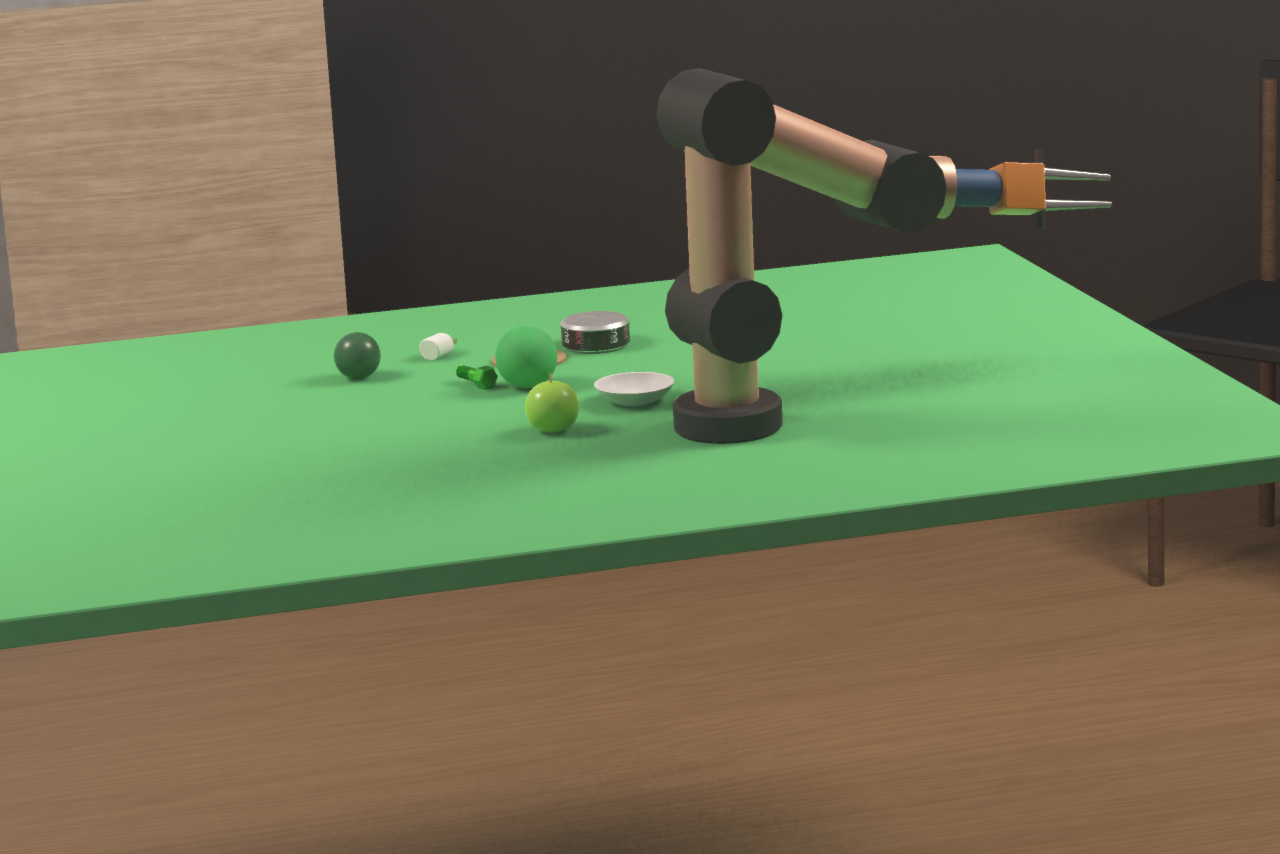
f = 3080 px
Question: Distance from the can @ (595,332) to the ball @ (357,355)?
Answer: About 1.0 ft.

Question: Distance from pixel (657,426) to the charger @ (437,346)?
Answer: About 1.4 ft.

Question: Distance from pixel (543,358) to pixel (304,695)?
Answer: About 5.1 ft.

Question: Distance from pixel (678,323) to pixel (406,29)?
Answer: About 12.6 ft.

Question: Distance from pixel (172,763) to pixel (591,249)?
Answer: About 7.9 ft.

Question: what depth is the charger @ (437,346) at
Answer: About 12.4 ft.

